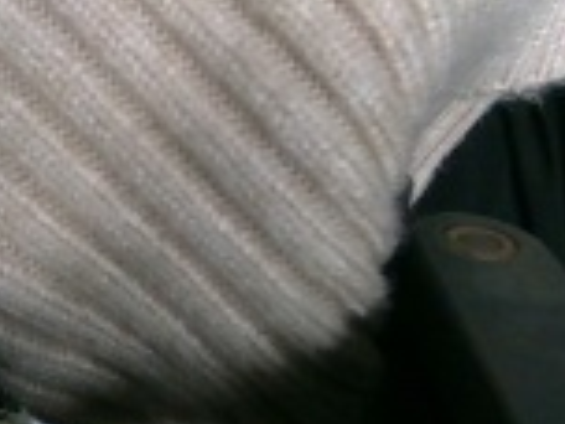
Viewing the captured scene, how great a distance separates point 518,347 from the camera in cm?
7.2

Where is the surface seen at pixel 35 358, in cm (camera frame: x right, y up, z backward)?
(-2.4, -1.5, -7.7)

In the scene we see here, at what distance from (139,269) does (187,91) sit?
0.057ft

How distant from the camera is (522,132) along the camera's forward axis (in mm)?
279

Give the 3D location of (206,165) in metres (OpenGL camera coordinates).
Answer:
(-0.007, 0.004, -0.072)

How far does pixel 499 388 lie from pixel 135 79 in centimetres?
3.8

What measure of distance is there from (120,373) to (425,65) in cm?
4.1

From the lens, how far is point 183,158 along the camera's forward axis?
0.233 ft

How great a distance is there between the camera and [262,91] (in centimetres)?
7.0

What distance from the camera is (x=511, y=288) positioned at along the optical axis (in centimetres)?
8.0

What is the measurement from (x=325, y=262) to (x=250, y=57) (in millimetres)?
20

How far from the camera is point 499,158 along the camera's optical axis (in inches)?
10.99

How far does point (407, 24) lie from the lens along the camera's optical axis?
0.071 meters

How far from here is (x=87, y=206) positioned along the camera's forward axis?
0.234ft

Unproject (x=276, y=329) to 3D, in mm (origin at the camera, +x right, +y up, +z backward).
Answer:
(-1, -11, -79)

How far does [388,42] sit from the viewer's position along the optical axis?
0.071 m

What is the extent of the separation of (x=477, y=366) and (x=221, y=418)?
0.027 m
